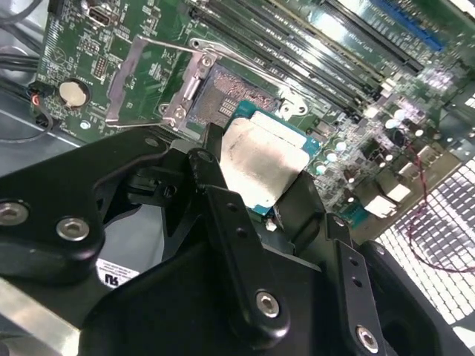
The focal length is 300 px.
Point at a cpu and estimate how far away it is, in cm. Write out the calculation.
Pixel: (260, 165)
Opposite edges: (222, 138), (294, 180)
Size in the image = √((294 - 222)² + (180 - 138)²) = 83 px
True size ≈ 4.3 cm
Distance from the camera = focal length · true size / size in the image = 300 · 4.3 / 83 = 15.5 cm
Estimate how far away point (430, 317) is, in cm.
8.8
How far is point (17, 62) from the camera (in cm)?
22.8
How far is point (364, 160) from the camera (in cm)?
26.0
